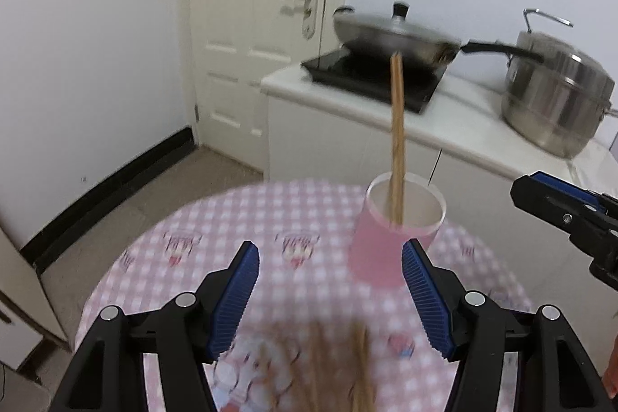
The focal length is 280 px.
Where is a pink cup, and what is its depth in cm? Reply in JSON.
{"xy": [374, 253], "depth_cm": 26.0}
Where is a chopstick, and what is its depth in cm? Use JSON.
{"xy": [397, 63], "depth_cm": 26.8}
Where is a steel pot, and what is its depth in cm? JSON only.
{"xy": [367, 35], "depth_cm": 52.1}
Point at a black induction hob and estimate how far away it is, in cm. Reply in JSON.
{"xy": [362, 75], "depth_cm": 54.5}
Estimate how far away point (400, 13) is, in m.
0.57
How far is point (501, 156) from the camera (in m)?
0.43
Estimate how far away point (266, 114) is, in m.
0.62
